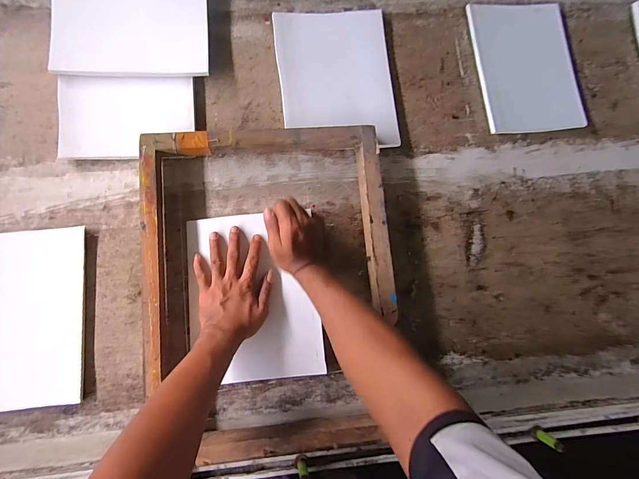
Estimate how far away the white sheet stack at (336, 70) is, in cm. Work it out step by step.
Opposite edges: (378, 9), (378, 147)
Real span ≈ 26.2 cm
Span in pixels = 147 - 9 = 138 px
Focal length ≈ 330 px
Depth = focal length · real span / span in pixels = 330 · 26.2 / 138 = 62.7 cm
